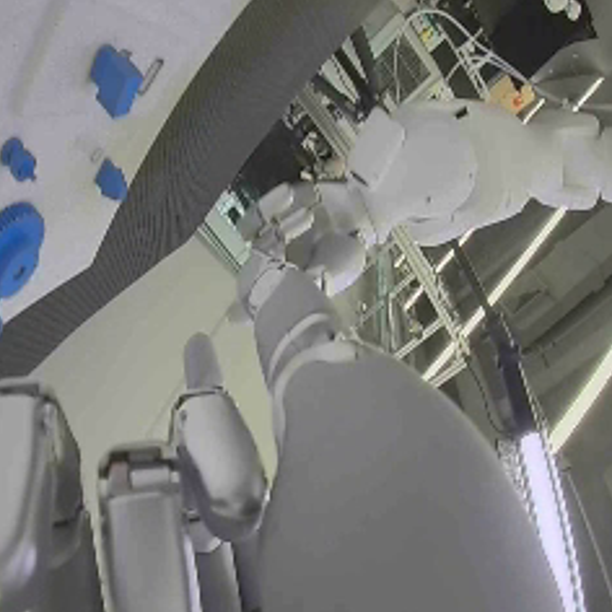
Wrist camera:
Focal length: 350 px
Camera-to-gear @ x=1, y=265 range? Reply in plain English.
Roughly 17.1 centimeters.
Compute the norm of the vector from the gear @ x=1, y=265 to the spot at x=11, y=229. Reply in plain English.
~1.9 centimeters
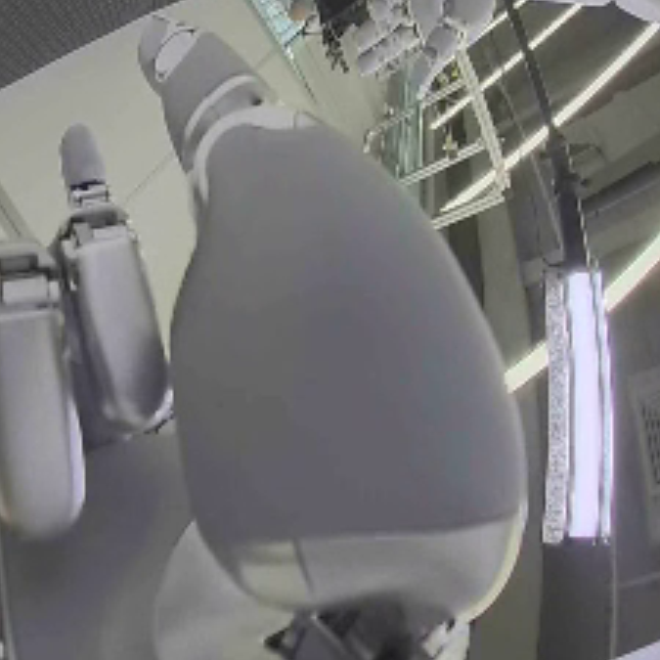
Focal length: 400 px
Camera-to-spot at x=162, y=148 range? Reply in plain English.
Roughly 112.2 centimeters.
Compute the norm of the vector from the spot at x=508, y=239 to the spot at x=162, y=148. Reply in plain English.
~281.7 centimeters
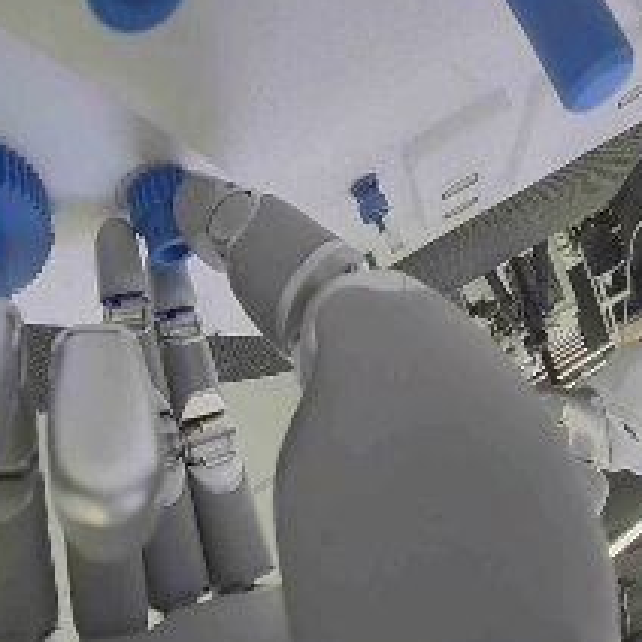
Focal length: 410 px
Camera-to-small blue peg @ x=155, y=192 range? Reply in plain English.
Roughly 11.9 centimeters.
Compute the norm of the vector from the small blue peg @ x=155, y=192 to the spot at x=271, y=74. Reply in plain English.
~4.7 centimeters
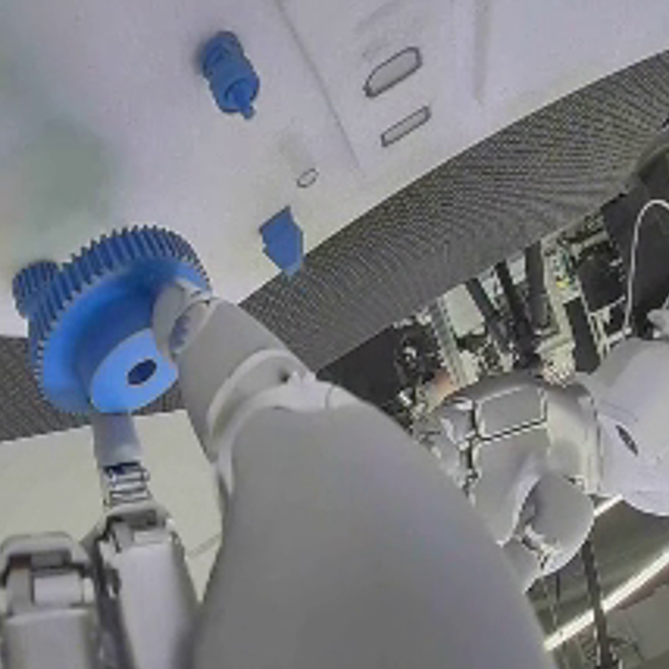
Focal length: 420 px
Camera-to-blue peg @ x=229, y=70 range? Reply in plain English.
Roughly 12.2 centimeters.
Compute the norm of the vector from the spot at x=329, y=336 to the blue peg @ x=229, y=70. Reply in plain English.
~42.7 centimeters
